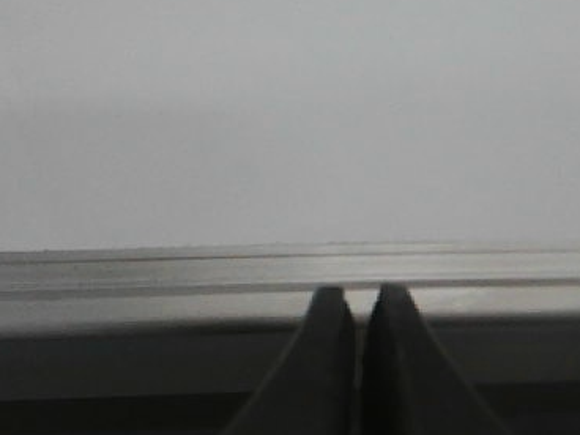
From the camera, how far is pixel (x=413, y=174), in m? 0.189 metres
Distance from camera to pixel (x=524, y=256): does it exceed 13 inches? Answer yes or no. no
